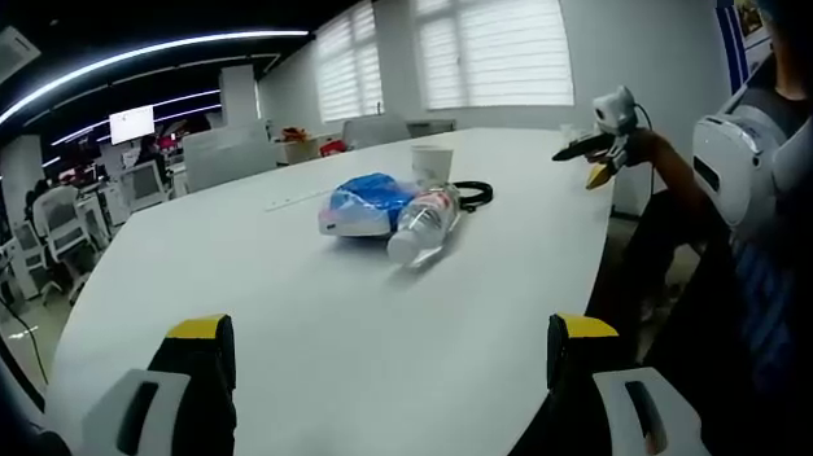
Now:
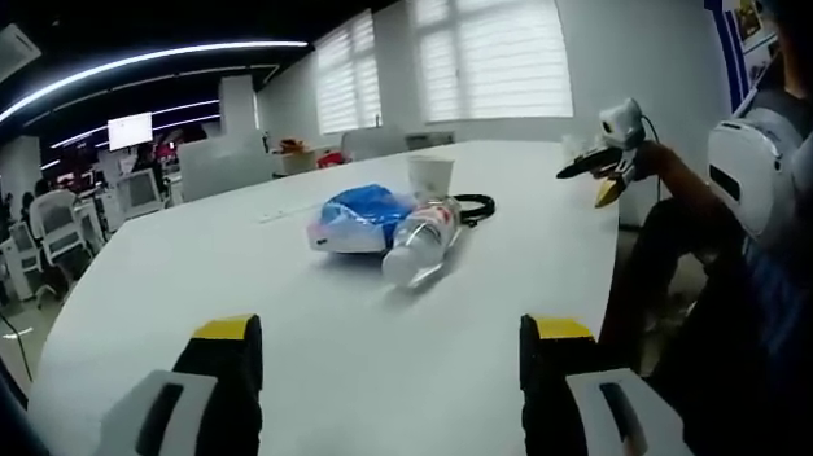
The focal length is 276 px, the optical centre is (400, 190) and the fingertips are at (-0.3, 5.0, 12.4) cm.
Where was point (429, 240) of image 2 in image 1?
[430, 224]
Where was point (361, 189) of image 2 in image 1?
[365, 177]
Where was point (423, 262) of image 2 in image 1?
[424, 245]
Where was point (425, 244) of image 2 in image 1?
[427, 228]
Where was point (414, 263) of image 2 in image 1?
[416, 246]
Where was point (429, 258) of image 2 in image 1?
[430, 241]
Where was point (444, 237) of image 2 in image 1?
[444, 222]
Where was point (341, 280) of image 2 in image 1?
[348, 263]
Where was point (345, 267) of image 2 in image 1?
[352, 250]
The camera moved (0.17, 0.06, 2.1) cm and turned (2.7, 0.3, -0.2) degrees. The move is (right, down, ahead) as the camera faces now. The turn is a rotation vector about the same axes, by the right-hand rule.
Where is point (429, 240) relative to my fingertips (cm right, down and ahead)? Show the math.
Match in image 1: (430, 224)
Lens distortion: small
Corrected for the turn = (430, 224) rotated by (-2.7, -0.3, 0.2) degrees = (429, 237)
Parallax in y = 237 − 240 = -3 px, too small to triangulate
Depth by eye ≈ 27.7 cm
Right of the camera = (x − centre x) × depth ÷ focal length = (429 − 400) × 27.7 ÷ 276 = 2.9 cm
Down from the camera = (y − centre y) × depth ÷ focal length = (240 − 190) × 27.7 ÷ 276 = 5.0 cm
From the fingertips = (right, down, depth) − fingertips = (2.9, 5.0, 27.7) − (-0.3, 5.0, 12.4) = (3.2, 0.0, 15.3) cm
Would closing now pinch that exact spot? no
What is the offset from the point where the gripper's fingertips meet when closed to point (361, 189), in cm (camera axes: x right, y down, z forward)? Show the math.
Match in image 1: (365, 177)
Lens distortion: small
Corrected for the turn = (365, 177) rotated by (-2.7, -0.3, 0.2) degrees = (364, 190)
Parallax in x = 364 − 361 = 3 px, too small to triangulate
Depth by eye ≈ 37.2 cm
Right of the camera = (x − centre x) × depth ÷ focal length = (361 − 400) × 37.2 ÷ 276 = -5.3 cm
Down from the camera = (y − centre y) × depth ÷ focal length = (189 − 190) × 37.2 ÷ 276 = -0.1 cm
From the fingertips = (right, down, depth) − fingertips = (-5.3, -0.1, 37.2) − (-0.3, 5.0, 12.4) = (-5.0, -5.1, 24.8) cm
Would closing now pinch that exact spot? no
